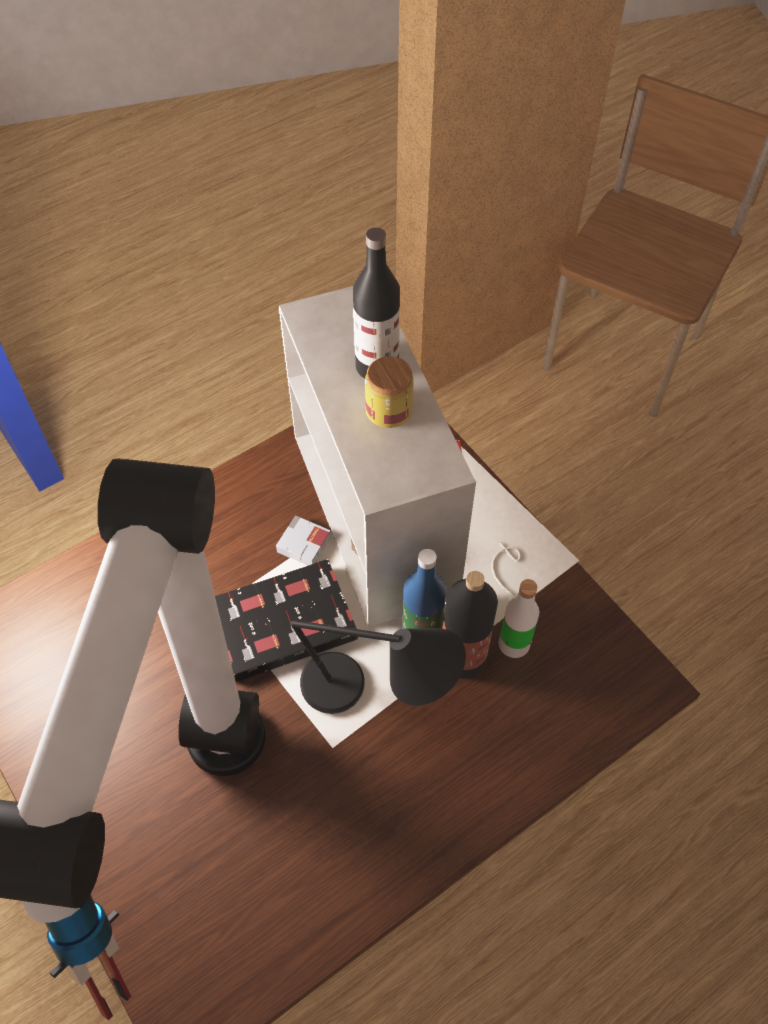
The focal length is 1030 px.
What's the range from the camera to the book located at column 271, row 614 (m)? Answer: About 1.95 m from the camera.
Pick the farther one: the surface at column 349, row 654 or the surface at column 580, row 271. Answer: The surface at column 580, row 271 is further away.
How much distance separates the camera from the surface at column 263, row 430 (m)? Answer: Estimated at 3.27 m.
